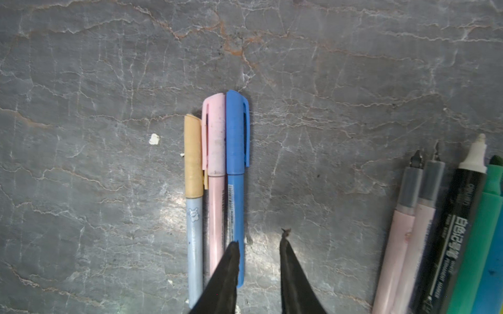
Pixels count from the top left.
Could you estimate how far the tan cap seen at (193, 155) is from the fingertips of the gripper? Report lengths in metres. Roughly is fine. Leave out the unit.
0.08
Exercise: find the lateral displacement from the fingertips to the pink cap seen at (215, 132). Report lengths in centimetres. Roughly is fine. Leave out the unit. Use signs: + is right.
-3
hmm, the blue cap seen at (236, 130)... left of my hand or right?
left
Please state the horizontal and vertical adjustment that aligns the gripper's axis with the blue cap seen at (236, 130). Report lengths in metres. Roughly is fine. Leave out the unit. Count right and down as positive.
-0.01, -0.04
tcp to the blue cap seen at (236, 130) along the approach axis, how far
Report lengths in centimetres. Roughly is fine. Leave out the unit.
6
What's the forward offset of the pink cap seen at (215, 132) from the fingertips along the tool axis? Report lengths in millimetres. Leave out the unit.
60
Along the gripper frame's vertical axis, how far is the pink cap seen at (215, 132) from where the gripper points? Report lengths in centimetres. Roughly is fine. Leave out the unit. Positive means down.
-4
